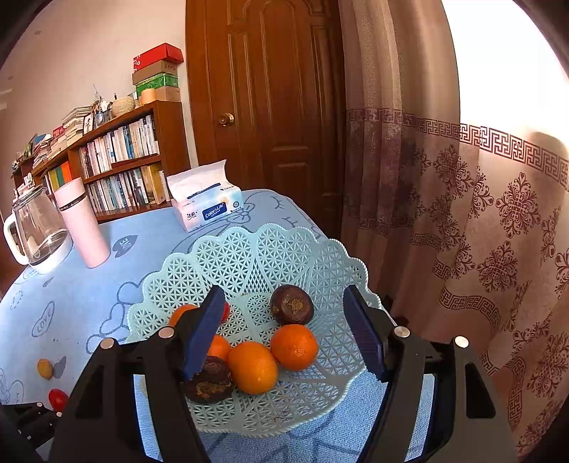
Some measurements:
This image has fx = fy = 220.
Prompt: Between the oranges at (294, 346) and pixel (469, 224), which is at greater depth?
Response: pixel (469, 224)

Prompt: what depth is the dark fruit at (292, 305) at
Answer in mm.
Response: 190 millimetres

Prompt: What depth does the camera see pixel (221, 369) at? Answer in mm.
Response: 122 millimetres

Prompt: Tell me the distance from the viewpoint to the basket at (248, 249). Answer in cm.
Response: 25.6 centimetres

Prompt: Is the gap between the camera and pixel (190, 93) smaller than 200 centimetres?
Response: yes

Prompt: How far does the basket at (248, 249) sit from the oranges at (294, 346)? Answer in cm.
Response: 13.8 centimetres

